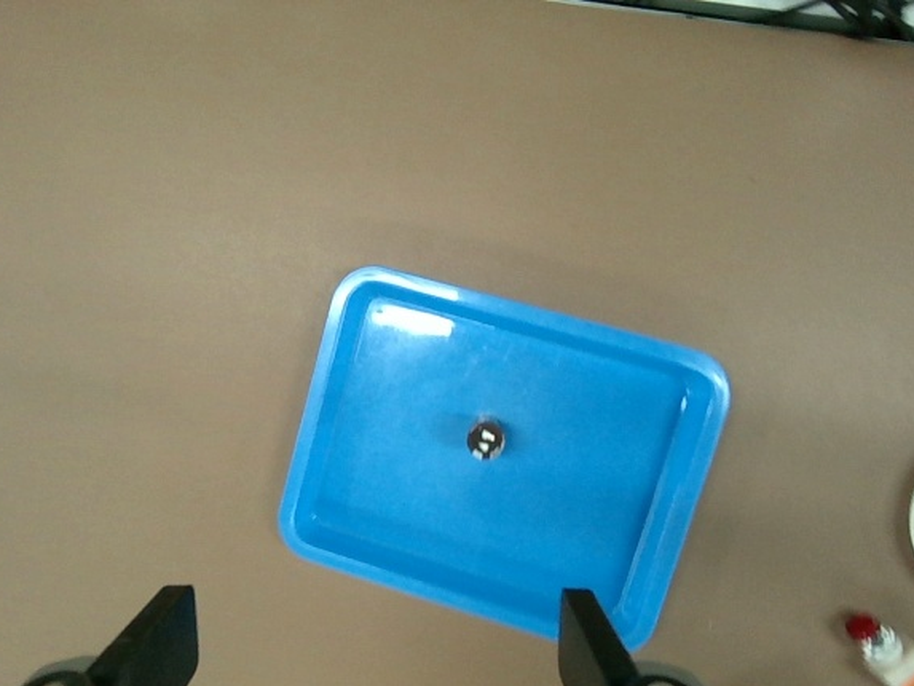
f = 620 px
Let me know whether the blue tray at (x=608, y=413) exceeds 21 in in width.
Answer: No
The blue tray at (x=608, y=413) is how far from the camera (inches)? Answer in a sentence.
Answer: In camera coordinates, the blue tray at (x=608, y=413) has a depth of 20.8 in.
